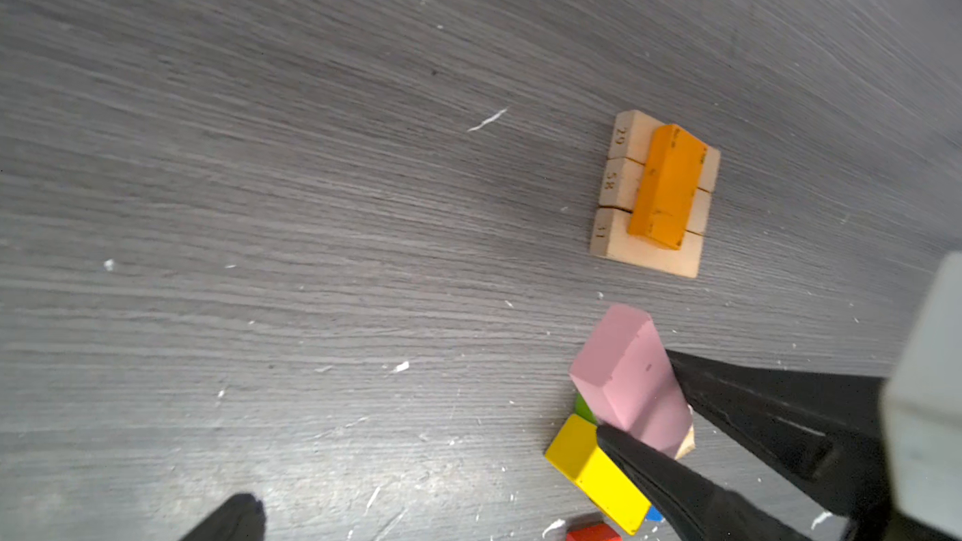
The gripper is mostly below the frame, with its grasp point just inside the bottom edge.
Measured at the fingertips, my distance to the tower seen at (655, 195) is 19 centimeters.
